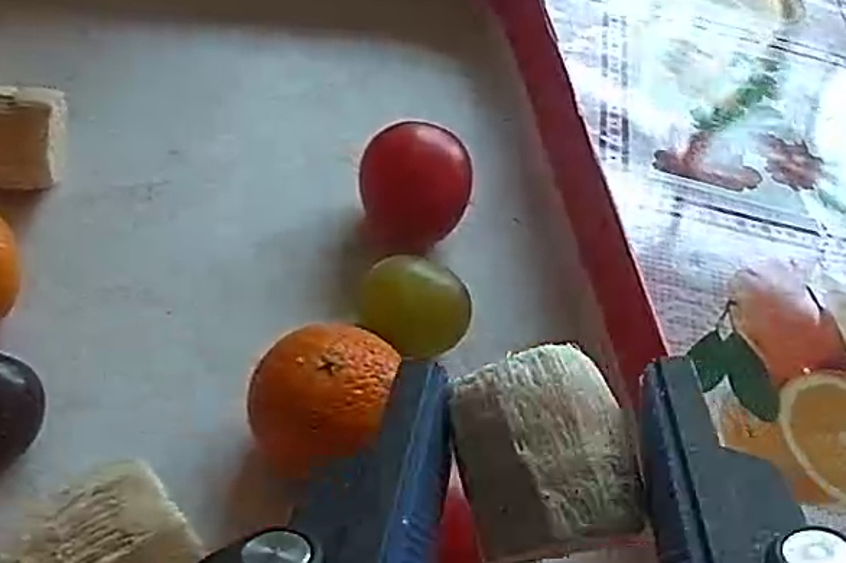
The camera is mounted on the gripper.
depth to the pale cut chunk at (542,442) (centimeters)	10.9
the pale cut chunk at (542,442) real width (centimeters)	2.3
